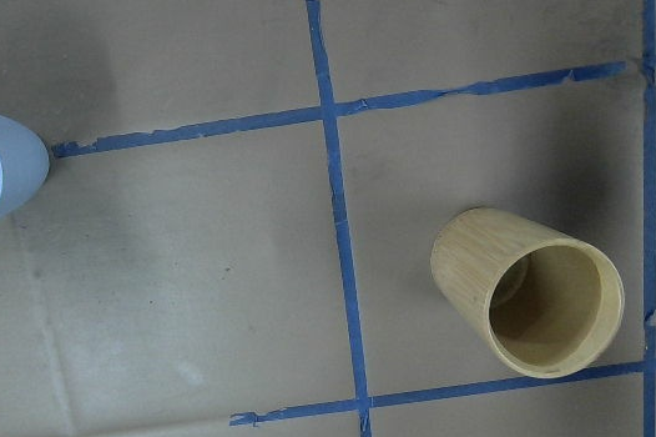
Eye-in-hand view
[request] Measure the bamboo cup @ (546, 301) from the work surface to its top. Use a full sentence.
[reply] In this pose, the height of the bamboo cup @ (546, 301) is 12.7 cm.
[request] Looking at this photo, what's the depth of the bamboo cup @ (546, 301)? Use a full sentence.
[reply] The distance from the camera to the bamboo cup @ (546, 301) is 40.3 cm.
